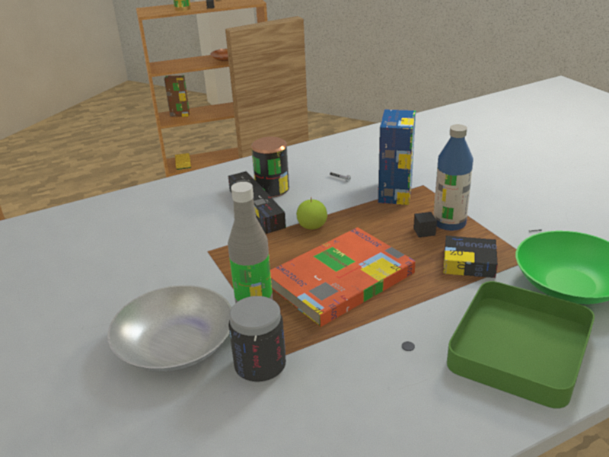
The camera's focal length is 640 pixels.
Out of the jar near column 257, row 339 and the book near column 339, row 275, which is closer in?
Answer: The jar
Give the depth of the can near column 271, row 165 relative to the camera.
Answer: ~1.304 m
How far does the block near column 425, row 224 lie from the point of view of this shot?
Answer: ~1.183 m
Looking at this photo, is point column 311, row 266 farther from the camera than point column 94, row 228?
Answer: No
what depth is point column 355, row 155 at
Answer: ~1.500 m
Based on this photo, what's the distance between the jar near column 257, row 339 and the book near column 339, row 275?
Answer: ~0.253 m
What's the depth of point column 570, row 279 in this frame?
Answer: ~1.068 m
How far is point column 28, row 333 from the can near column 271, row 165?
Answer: ~0.554 m
